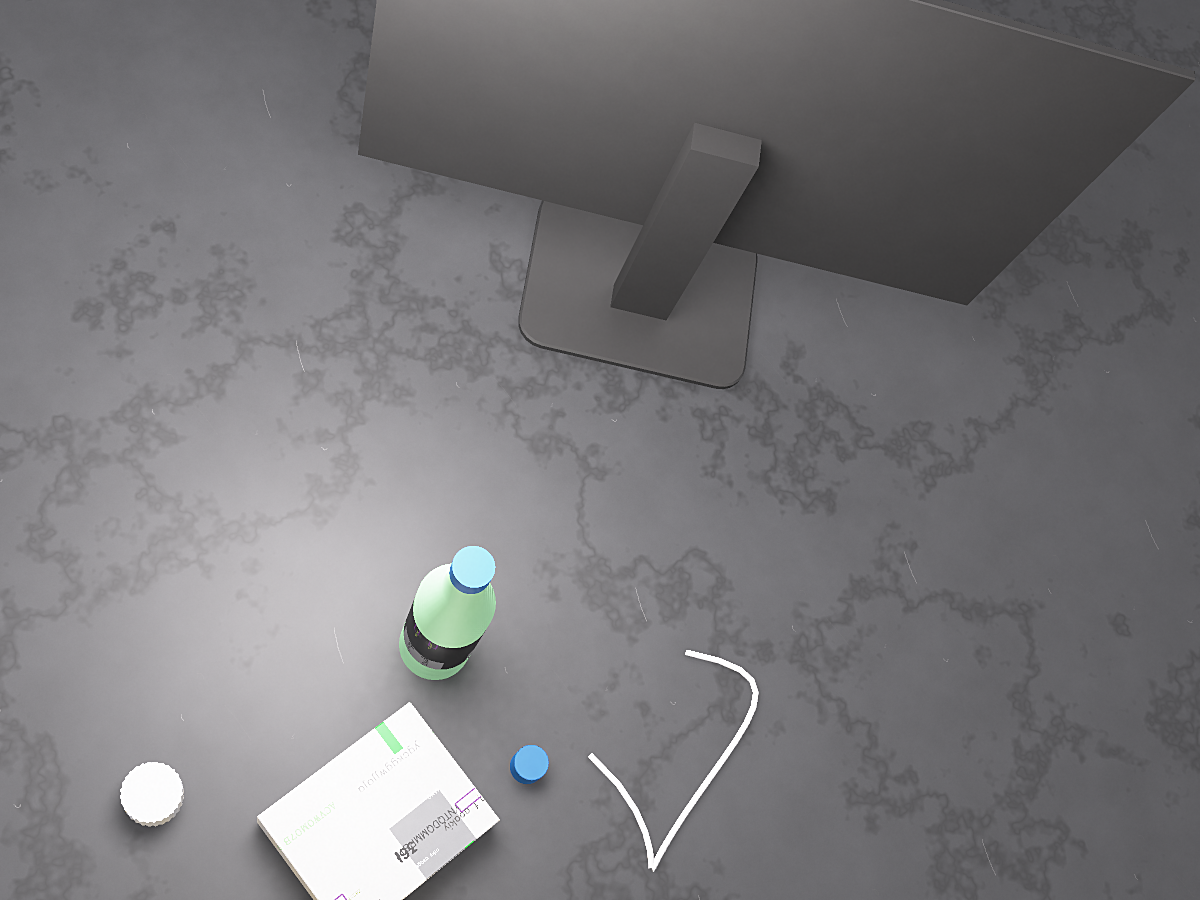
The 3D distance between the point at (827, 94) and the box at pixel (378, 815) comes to 64.3 cm.
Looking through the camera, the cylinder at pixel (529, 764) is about 115.0 cm away.
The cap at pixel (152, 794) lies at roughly 107.7 cm from the camera.
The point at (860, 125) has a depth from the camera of 107.6 cm.
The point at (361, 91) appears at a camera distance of 137.0 cm.
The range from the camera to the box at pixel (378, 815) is 109.7 cm.
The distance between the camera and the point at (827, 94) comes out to 104.9 cm.
